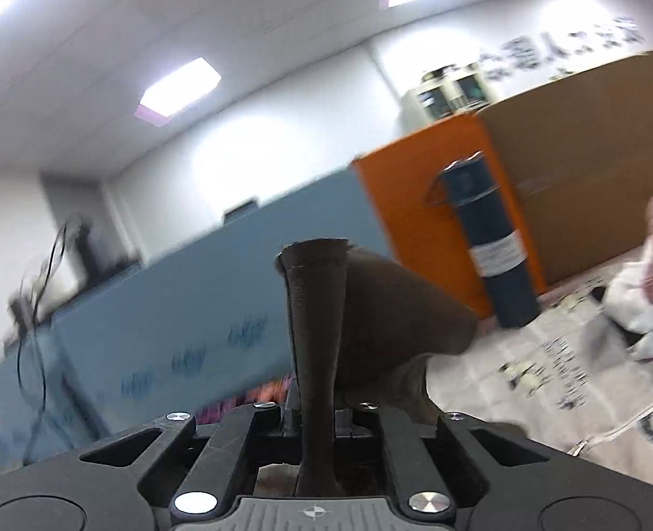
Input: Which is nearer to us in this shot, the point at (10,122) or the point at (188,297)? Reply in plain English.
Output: Between the point at (10,122) and the point at (188,297), the one closer to the camera is the point at (188,297).
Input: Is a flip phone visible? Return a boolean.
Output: False
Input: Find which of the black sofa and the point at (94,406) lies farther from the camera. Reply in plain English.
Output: I don't see a black sofa.
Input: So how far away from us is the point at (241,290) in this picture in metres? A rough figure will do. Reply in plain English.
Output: The estimated depth of the point at (241,290) from the camera is 0.5 m.
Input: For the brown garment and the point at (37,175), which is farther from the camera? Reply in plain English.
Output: Seen from the camera, of the brown garment and the point at (37,175) the further one is the point at (37,175).
